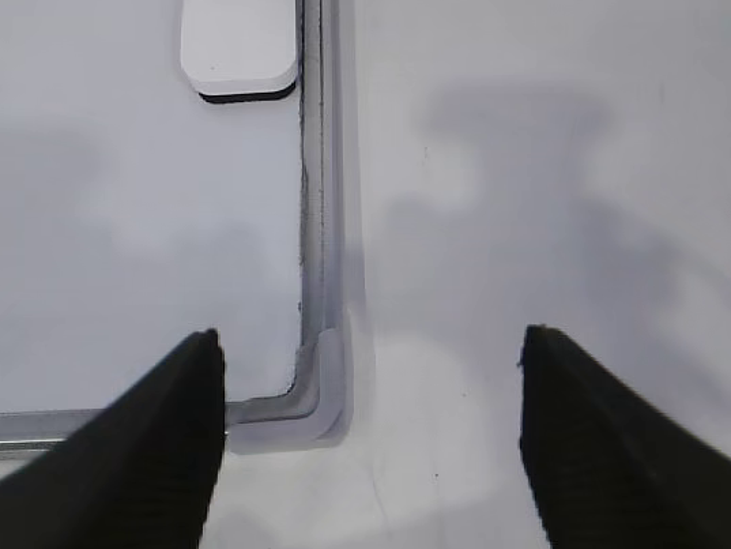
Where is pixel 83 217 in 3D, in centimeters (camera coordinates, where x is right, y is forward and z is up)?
(-14.2, 34.1, 2.9)

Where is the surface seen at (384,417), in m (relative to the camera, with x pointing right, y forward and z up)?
(0.008, 0.300, -0.063)

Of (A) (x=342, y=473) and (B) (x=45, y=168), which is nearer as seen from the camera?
(A) (x=342, y=473)

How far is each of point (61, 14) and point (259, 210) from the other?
193 mm

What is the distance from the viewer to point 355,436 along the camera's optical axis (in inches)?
11.69

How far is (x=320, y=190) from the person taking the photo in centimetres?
34.0

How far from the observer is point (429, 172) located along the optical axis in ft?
1.16

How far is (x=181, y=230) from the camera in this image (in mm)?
335

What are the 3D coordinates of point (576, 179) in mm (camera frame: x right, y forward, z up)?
(111, 348, 50)

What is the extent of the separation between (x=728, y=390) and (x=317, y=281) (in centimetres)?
19.0

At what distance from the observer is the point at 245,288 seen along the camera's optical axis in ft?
1.04

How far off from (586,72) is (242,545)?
0.30 m

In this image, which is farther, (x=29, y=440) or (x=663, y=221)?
(x=663, y=221)

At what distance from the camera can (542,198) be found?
1.130 feet

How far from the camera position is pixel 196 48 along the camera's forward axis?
347 millimetres

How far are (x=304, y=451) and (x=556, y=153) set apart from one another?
0.20 m

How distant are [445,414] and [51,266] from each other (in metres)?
0.20

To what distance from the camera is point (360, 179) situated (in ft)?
1.16

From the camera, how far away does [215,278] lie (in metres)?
0.32

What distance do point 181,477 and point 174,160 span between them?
0.28m
